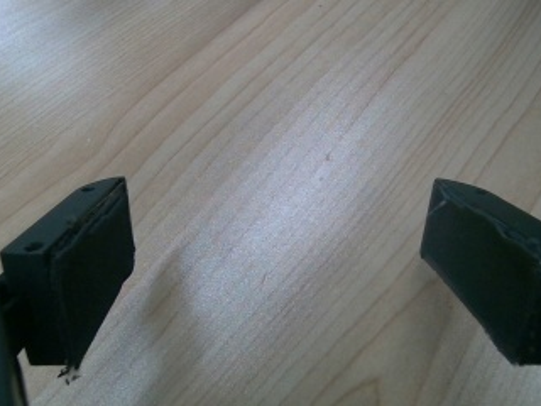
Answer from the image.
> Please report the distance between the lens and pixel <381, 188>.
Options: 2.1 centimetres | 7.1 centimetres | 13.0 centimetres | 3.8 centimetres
13.0 centimetres
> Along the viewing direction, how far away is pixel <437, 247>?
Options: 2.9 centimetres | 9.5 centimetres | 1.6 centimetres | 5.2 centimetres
9.5 centimetres
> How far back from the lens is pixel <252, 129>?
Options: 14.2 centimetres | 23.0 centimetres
14.2 centimetres
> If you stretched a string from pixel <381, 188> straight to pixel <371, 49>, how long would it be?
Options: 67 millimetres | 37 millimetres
67 millimetres
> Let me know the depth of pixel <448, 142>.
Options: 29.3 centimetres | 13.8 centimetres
13.8 centimetres
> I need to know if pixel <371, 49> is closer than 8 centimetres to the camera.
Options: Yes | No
No
